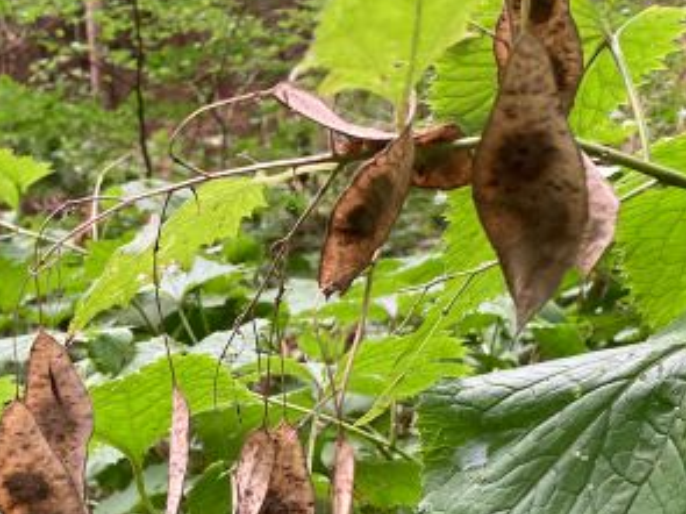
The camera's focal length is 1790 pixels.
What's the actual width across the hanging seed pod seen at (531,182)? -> I'd put it at 0.023 metres.
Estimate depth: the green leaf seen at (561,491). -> Depth: 0.490 metres.
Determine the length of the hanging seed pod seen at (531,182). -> 0.058 metres, roughly.
